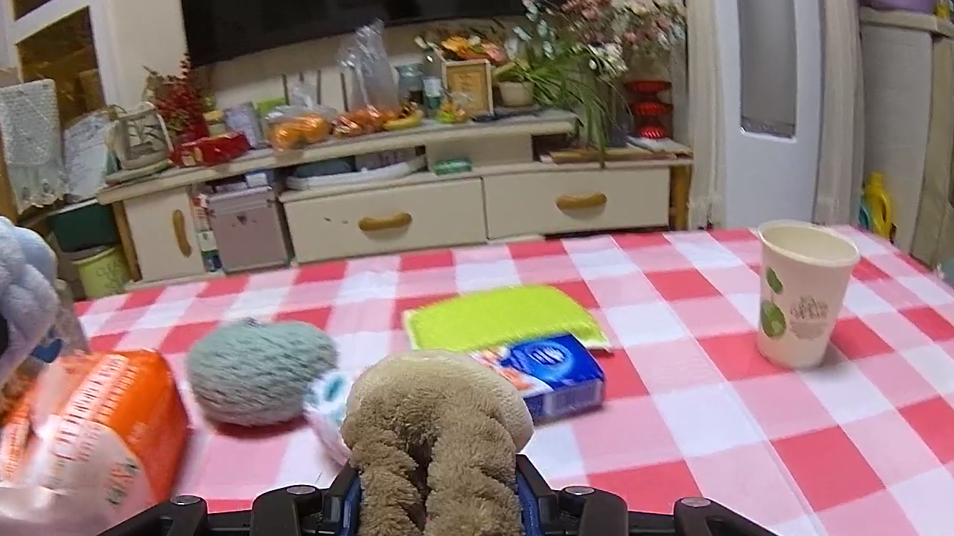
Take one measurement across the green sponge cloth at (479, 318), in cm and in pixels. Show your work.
Real size ≈ 12.2 cm
Edge pixels: (403, 321), (591, 316)
Size in pixels = sqrt((591 - 403)^2 + (321 - 316)^2) = 188 px
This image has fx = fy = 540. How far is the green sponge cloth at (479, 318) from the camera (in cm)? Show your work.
Distance from the camera = focal length * real size / size in pixels = 540 * 12.2 / 188 = 35.0 cm
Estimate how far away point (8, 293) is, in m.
0.12
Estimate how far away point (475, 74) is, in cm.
125.3
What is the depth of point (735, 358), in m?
0.29
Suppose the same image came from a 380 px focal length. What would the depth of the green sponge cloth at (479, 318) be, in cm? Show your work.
Distance from the camera = focal length * real size / size in pixels = 380 * 12.2 / 188 = 24.7 cm
